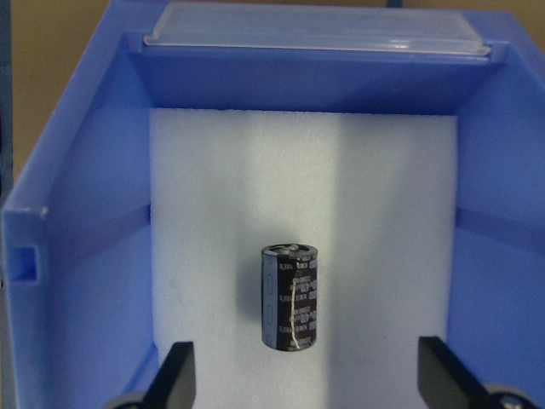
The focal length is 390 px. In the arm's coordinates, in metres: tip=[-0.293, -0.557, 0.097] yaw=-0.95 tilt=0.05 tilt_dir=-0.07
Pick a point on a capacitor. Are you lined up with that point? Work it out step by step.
Capacitor: pixel (288, 264)
Going straight down, the gripper lands at: (295, 315)
Gap right in the image ≈ -0.003 m
Gap up in the image ≈ 0.027 m
Image right, in the arm's axes = (cos(yaw), sin(yaw)) = (cos(-0.95), sin(-0.95)) = (0.582, -0.813)
Image up, in the arm's axes = (-sin(yaw), cos(yaw)) = (0.813, 0.582)
Move = gap right · image right + gap up · image up = -0.003 · (0.582, -0.813) + 0.027 · (0.813, 0.582) = (0.020, 0.018) m
New position = tip + move = (-0.293, -0.557) + (0.020, 0.018) = (-0.273, -0.539) m
Distance to move = √(0.020² + 0.018²) = 0.027 m
Lined up (within 0.02 m)? 0.027 ≥ 0.02, so no
